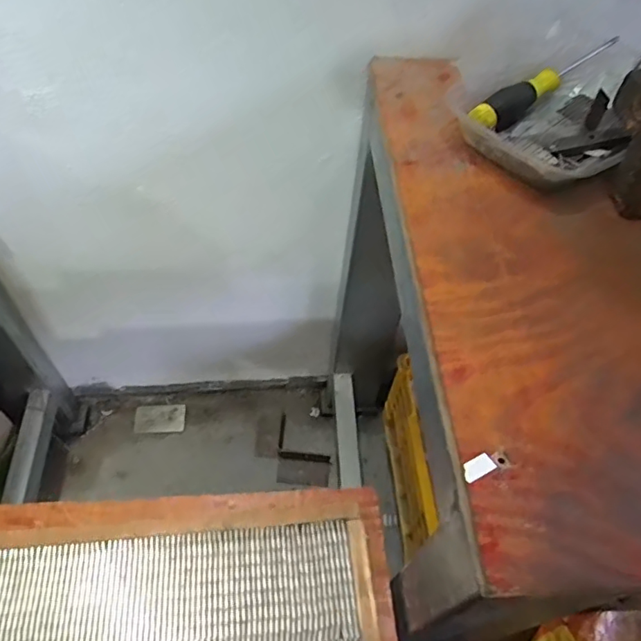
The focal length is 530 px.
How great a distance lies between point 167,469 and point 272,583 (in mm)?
701

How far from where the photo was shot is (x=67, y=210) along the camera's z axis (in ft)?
2.243

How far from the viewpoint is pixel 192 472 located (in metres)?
1.058

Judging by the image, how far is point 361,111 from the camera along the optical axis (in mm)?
600

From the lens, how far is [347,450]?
933 millimetres

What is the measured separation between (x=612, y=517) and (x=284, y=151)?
1.731 feet

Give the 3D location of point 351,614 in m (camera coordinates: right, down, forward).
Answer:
(0.023, 0.226, 0.416)

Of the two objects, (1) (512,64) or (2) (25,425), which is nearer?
(1) (512,64)

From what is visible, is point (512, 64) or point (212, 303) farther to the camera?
point (212, 303)

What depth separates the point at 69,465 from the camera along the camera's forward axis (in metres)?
1.023

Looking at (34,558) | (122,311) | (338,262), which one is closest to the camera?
(34,558)

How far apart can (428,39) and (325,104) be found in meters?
0.133

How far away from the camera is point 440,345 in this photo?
346 millimetres

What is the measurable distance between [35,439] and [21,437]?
0.076 ft

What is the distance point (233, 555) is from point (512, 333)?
27.8 cm

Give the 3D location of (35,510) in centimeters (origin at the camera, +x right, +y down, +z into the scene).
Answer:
(-26.6, 17.7, 49.2)

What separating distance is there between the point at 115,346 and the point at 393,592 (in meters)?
0.715

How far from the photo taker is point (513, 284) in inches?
15.08

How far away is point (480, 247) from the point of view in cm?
40.6

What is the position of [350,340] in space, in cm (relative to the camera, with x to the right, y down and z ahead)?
(6.3, 4.3, 112.2)

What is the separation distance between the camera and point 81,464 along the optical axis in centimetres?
104.2

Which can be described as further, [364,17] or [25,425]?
[25,425]

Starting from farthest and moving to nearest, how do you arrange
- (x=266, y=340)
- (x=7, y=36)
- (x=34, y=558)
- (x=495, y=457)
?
(x=266, y=340)
(x=7, y=36)
(x=34, y=558)
(x=495, y=457)
